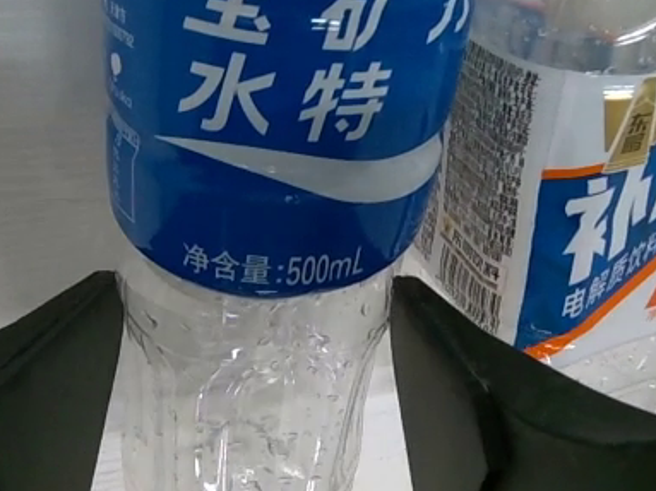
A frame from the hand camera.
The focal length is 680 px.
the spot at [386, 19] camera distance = 0.091 m
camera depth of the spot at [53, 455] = 0.104 m
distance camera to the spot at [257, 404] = 0.145 m
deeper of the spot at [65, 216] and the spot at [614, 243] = the spot at [65, 216]
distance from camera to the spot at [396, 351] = 0.140 m
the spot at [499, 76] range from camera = 0.123 m
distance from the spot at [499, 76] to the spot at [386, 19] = 0.039 m
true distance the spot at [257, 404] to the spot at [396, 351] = 0.032 m
